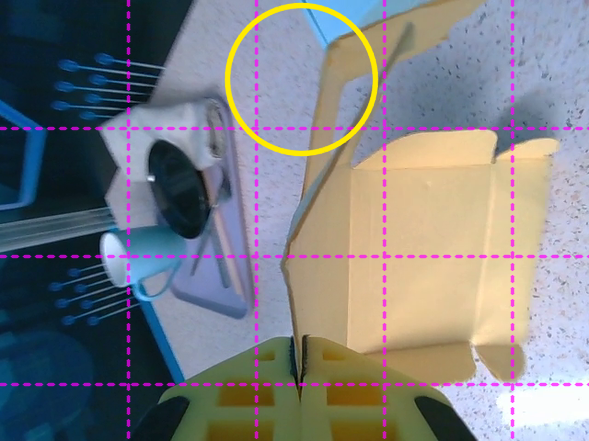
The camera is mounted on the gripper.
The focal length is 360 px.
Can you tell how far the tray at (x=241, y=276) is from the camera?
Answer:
0.495 meters.
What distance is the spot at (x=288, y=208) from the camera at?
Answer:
The spot at (x=288, y=208) sits about 0.421 meters away.
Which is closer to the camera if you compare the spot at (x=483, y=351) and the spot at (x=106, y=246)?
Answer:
Looks like the spot at (x=483, y=351).
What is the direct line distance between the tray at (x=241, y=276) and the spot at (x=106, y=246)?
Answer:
My estimate is 0.214 meters.
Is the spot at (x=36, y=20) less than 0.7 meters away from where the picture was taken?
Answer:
yes
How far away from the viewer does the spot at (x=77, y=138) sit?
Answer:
Approximately 0.578 meters.
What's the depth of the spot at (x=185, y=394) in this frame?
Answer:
0.063 meters, roughly.
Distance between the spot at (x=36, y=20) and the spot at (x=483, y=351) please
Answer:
The distance is about 0.551 meters.
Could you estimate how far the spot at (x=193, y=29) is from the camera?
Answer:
The depth is 0.471 meters.
